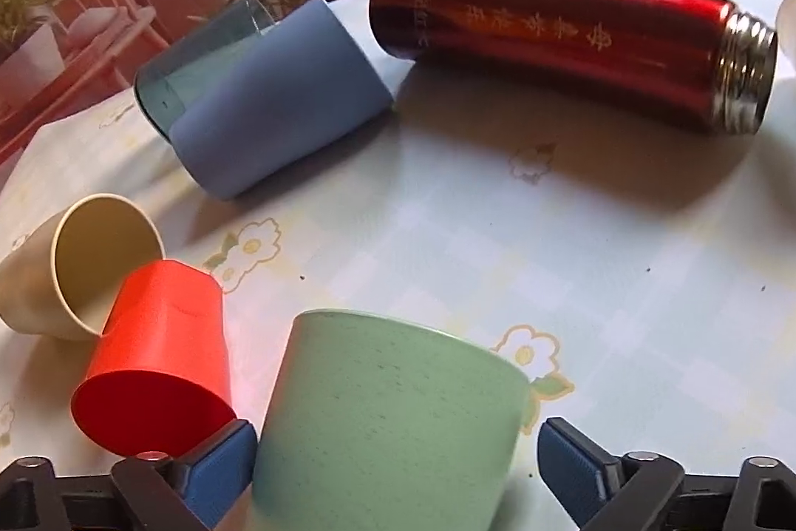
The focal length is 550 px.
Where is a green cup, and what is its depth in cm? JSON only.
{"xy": [385, 438], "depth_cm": 11.5}
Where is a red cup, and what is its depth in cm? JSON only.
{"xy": [156, 372], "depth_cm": 17.4}
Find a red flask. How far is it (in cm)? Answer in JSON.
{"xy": [570, 32], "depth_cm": 20.5}
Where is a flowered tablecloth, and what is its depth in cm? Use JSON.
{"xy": [681, 298], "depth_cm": 18.2}
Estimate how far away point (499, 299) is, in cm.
21.0
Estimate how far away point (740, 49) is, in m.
0.163
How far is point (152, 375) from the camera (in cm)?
17.5
